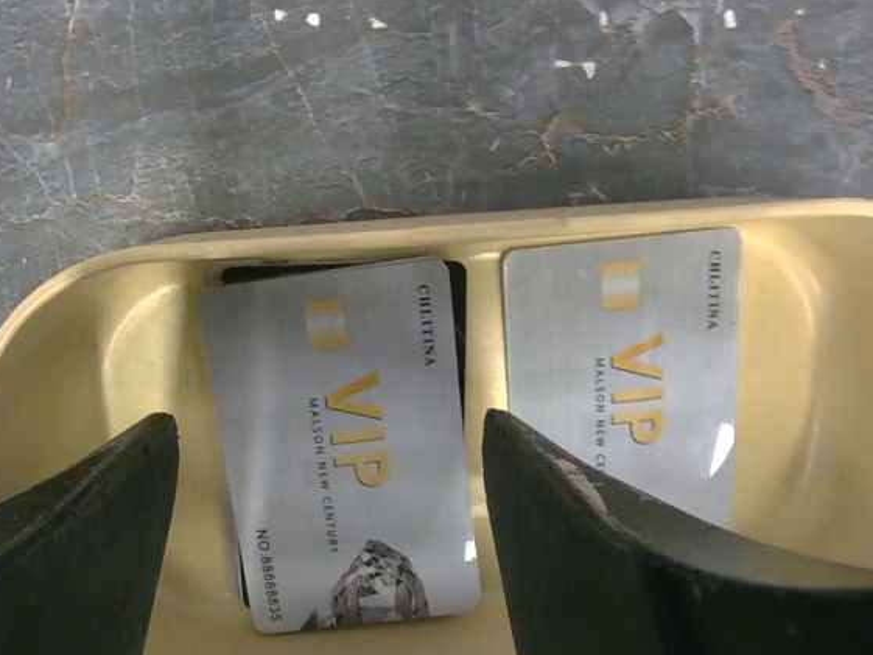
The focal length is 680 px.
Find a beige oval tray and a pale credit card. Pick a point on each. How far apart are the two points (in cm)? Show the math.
Beige oval tray: pixel (859, 490), depth ≈ 14.7 cm
Pale credit card: pixel (332, 360), depth ≈ 15.0 cm
Gap across the image ≈ 12.0 cm
Depth gap = 15.0 - 14.7 = 0.3 cm
Distance = sqrt(gap across the image^2 + depth gap^2) = sqrt(12.0^2 + 0.3^2) = 12.0 cm
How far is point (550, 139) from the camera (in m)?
0.15
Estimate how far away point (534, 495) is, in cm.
11.0
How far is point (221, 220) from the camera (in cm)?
15.4
